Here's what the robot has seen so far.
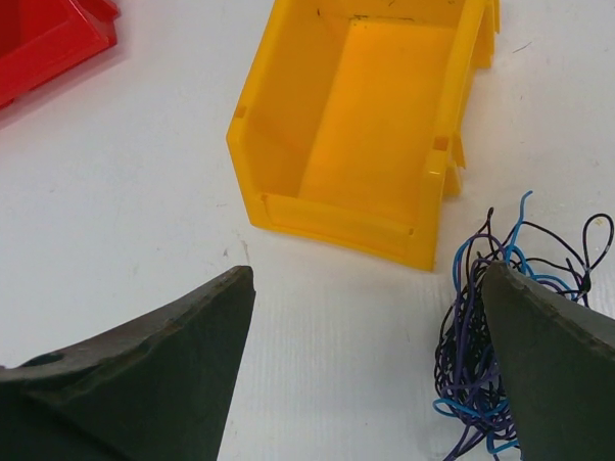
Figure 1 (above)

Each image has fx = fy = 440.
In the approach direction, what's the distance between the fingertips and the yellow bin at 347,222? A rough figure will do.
Approx. 8 cm.
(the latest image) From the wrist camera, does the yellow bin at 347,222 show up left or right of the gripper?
Left.
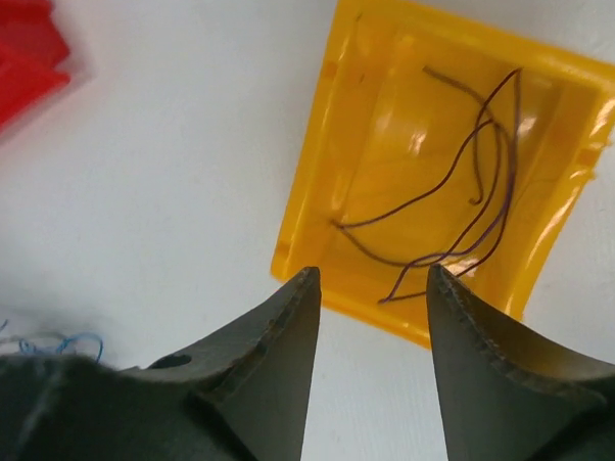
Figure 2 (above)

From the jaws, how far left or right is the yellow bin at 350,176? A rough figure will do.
Left 1 cm.
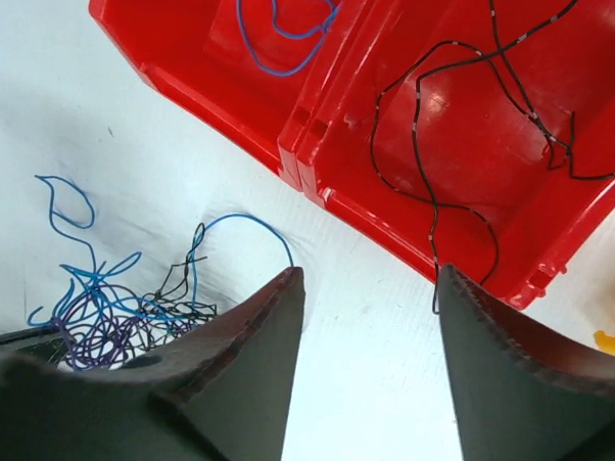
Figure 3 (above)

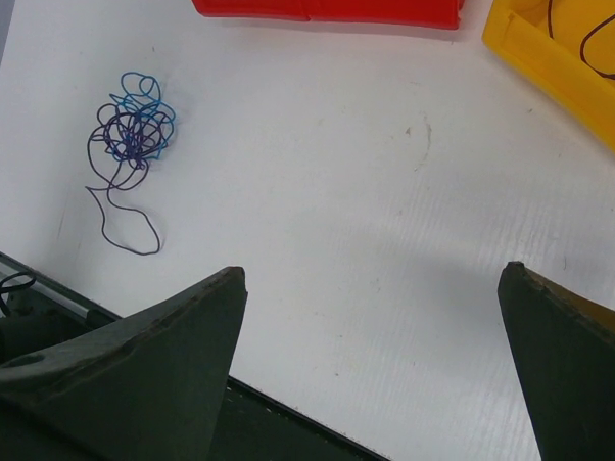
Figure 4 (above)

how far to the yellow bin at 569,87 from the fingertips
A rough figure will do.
Approx. 18 cm.
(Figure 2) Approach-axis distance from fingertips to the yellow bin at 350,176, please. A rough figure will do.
Approx. 11 cm.
